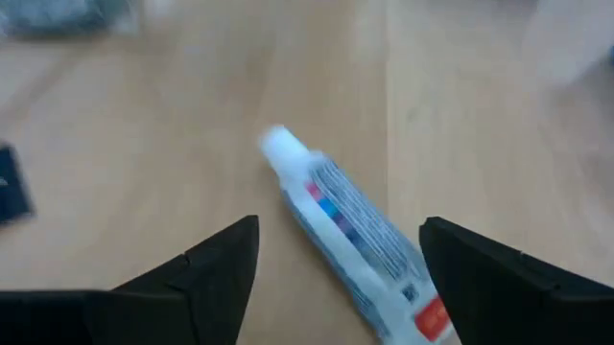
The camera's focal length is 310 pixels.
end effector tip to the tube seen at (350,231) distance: 0.7 centimeters.
